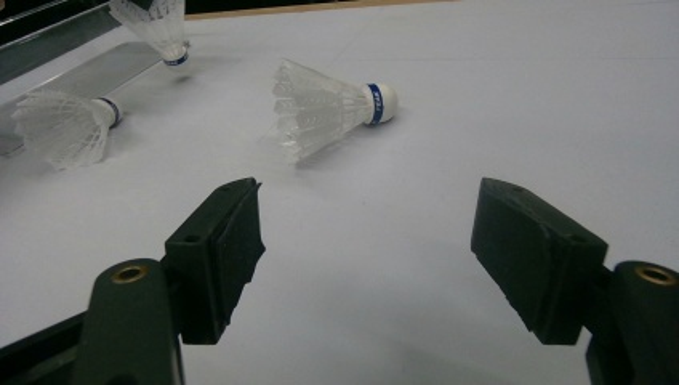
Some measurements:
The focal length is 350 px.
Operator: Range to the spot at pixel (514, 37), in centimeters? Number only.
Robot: 29.9
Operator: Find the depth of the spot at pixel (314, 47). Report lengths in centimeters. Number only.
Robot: 36.7
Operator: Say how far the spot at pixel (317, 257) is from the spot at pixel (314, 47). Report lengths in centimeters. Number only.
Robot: 27.4
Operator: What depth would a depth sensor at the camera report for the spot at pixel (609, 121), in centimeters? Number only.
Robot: 20.0
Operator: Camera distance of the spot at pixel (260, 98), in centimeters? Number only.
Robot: 30.1
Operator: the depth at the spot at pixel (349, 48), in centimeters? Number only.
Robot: 34.5
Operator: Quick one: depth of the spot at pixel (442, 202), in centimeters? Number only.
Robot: 17.6
